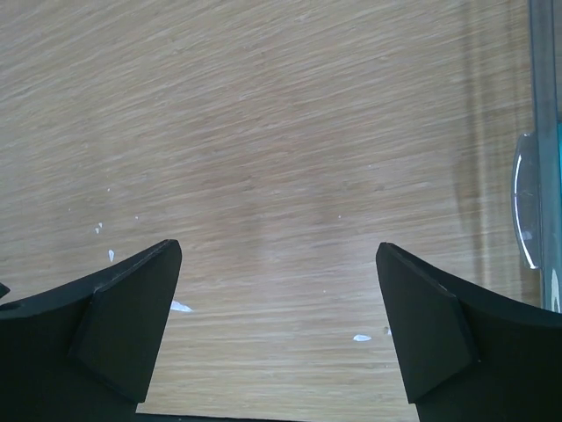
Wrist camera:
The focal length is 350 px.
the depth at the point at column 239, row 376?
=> 16.3 inches
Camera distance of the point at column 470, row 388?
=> 3.0 inches
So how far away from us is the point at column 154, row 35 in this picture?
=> 16.7 inches
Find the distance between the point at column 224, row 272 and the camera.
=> 16.2 inches
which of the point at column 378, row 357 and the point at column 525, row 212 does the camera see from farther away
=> The point at column 378, row 357
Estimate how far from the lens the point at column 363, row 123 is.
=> 13.5 inches
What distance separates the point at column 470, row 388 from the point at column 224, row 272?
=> 13.9 inches
